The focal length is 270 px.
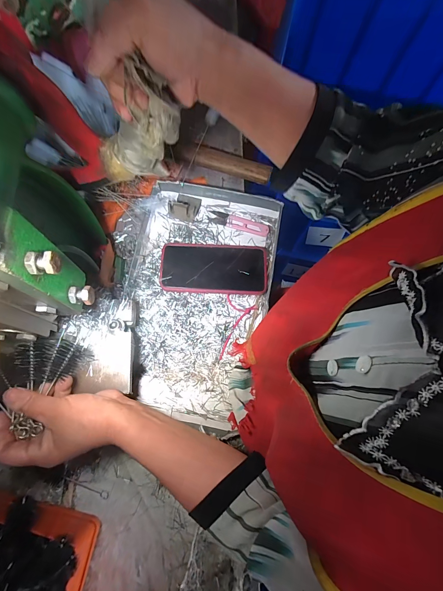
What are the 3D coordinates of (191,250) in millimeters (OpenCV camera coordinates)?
(-49, -64, 430)

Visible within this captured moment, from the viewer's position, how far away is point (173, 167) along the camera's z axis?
493mm

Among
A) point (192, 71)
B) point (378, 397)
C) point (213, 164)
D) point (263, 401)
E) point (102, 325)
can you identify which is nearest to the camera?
point (378, 397)

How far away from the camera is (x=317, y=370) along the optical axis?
0.240m

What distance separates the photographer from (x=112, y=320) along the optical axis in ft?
1.065

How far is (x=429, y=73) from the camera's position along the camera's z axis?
81.3 cm

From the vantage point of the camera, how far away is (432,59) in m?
0.784

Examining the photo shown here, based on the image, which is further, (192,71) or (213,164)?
(213,164)

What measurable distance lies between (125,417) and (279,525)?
16.5 centimetres

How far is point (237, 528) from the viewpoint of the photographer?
21.6 centimetres

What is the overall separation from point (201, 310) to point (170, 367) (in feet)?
0.317

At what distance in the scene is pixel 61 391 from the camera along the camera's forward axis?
0.902 ft

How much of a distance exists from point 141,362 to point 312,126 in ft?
1.111

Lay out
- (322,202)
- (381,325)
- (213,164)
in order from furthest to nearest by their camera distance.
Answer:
(213,164), (322,202), (381,325)

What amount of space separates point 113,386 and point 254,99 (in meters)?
0.320

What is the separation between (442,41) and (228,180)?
68.2 centimetres

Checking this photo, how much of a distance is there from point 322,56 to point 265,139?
68.4cm

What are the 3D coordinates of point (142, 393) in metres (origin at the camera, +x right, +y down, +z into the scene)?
(-0.112, 0.141, 0.365)

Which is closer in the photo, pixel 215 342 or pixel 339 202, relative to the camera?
pixel 339 202

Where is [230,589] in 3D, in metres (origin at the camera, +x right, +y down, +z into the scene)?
(0.011, 0.361, 0.295)

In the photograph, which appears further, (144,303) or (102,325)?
(144,303)

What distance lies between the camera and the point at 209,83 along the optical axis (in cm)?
24.8

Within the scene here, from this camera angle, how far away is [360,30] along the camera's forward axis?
28.58 inches
